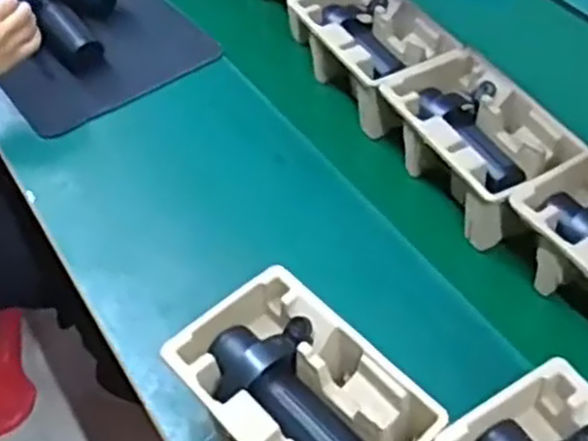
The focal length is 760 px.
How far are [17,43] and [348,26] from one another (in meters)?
0.448

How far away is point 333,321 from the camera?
0.699m

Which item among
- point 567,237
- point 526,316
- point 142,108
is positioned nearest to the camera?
point 567,237

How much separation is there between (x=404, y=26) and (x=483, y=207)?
32.4cm

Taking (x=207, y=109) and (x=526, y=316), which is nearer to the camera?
(x=526, y=316)

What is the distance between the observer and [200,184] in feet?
3.321

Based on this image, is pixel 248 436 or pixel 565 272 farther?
pixel 565 272

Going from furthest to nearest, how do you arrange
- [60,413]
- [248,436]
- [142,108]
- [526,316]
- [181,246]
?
[60,413], [142,108], [181,246], [526,316], [248,436]

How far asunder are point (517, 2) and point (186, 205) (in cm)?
104.9

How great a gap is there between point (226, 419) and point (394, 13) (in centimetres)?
63.6

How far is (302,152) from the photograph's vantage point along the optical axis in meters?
1.007

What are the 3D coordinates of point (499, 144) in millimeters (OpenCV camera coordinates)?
(242, -90, 895)

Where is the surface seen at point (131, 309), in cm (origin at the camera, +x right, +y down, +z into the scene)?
(-18.3, 10.0, 86.6)

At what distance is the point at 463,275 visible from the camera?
913mm

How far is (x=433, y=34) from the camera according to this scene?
39.77 inches

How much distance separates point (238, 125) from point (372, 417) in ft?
1.669

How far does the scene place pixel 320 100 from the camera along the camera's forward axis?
106.6 centimetres

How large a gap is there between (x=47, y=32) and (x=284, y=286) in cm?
60.5

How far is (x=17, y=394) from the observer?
153.0cm

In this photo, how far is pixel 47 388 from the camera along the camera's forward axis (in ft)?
5.080

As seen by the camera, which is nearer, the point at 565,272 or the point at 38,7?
the point at 565,272

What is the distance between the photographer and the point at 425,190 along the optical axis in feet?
3.162

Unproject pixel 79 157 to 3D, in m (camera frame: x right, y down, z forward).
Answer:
(-0.290, -0.085, 1.034)
